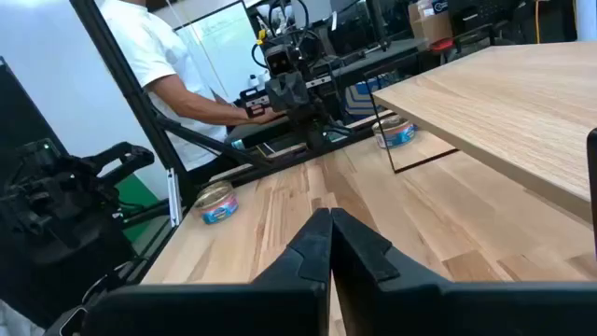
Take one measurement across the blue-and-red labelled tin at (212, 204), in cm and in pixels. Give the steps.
True size: about 8.1 cm
Opposite edges: (199, 211), (234, 193)
Size in pixels = sqrt((234 - 199)^2 + (211 - 193)^2) = 39 px
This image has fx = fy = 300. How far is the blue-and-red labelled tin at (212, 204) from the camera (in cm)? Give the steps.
Distance from the camera = focal length * true size / size in pixels = 300 * 8.1 / 39 = 62.3 cm
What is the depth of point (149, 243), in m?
0.67
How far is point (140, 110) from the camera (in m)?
0.72
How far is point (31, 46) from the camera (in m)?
2.05
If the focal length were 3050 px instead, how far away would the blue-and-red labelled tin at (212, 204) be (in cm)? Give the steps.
Distance from the camera = focal length * true size / size in pixels = 3050 * 8.1 / 39 = 633.5 cm
